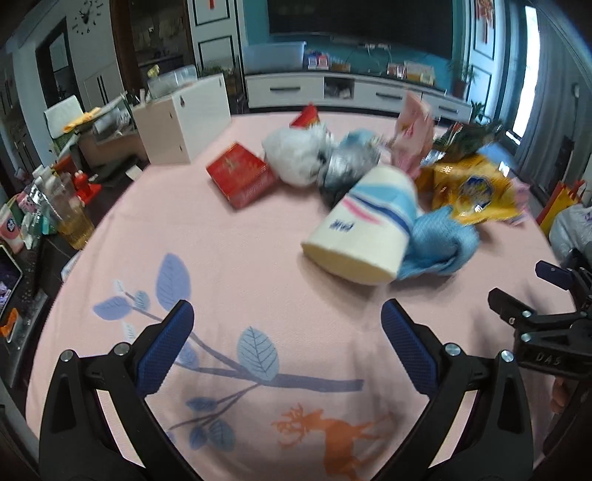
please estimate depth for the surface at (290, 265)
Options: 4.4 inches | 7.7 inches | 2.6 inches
7.7 inches
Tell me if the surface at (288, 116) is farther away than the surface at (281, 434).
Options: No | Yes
Yes
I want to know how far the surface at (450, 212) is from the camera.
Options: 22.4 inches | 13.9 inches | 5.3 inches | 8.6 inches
5.3 inches
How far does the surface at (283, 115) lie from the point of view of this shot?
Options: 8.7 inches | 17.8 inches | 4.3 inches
17.8 inches
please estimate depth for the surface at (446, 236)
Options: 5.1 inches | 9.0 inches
5.1 inches
